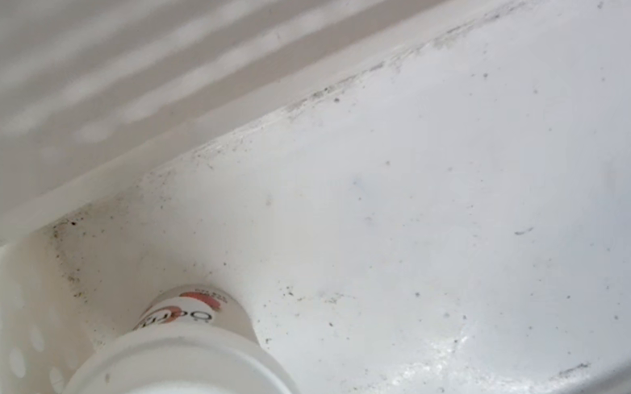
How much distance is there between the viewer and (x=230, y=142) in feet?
0.64

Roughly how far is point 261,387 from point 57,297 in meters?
0.09

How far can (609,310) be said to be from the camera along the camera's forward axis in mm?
237

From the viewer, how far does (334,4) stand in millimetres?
199

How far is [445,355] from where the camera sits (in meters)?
0.23

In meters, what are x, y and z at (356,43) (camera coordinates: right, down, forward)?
(0.013, -0.052, 0.203)

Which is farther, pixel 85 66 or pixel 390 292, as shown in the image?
pixel 390 292

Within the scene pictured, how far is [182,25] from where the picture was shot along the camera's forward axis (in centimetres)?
18.9

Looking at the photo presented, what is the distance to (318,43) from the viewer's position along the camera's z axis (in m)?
0.20

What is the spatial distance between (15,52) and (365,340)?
0.17 metres

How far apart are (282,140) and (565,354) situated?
14.1 cm

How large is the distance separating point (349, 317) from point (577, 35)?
0.415ft

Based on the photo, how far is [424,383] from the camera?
8.92 inches

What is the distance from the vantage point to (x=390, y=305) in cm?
21.8

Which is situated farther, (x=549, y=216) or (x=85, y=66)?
(x=549, y=216)

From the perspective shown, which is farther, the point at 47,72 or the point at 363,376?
the point at 363,376

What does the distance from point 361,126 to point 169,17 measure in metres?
0.08

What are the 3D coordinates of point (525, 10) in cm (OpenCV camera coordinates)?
(7.2, -6.2, 21.0)

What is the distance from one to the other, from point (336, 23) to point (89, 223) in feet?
0.37

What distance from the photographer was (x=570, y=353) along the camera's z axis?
23.6 centimetres

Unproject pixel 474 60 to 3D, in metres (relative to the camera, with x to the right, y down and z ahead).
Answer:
(0.055, -0.046, 0.209)
